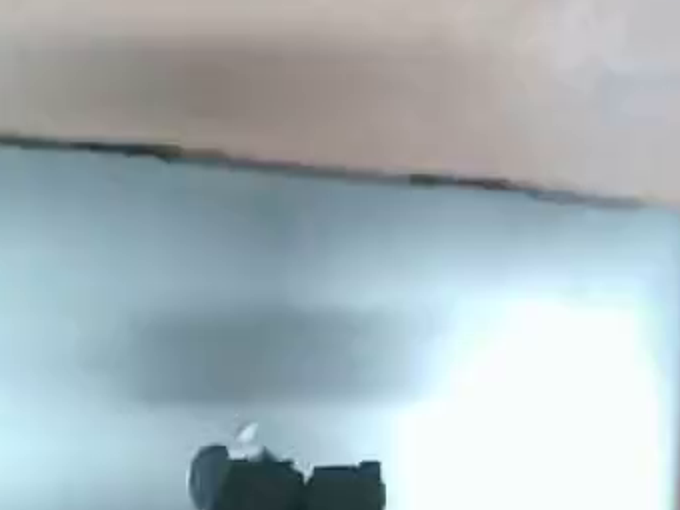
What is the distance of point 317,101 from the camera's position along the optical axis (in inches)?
11.54

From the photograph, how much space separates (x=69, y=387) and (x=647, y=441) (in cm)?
19.8

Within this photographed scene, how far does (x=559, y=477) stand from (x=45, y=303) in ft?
0.607

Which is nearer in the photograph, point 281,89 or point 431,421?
point 431,421

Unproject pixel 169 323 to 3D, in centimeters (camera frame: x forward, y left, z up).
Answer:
(26.6, 5.8, -2.3)

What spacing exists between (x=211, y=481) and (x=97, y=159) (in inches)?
4.69

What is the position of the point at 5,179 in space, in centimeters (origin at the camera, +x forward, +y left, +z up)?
(27.4, 11.8, 2.7)

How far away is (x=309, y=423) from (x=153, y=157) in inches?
4.77

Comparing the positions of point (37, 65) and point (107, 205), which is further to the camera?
point (37, 65)

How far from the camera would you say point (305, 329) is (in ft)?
0.866

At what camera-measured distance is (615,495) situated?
257mm

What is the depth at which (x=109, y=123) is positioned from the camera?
0.302 meters

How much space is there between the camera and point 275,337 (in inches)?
10.40

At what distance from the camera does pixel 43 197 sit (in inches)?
10.73

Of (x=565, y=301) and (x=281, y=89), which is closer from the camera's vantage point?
(x=565, y=301)

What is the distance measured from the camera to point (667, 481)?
0.846ft

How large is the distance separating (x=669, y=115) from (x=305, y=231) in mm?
141

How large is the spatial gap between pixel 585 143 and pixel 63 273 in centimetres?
19.5

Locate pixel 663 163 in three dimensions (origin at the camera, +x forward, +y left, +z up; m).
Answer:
(0.288, -0.121, 0.035)

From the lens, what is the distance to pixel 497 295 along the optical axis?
0.264 m

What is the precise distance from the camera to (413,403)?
26.1 centimetres
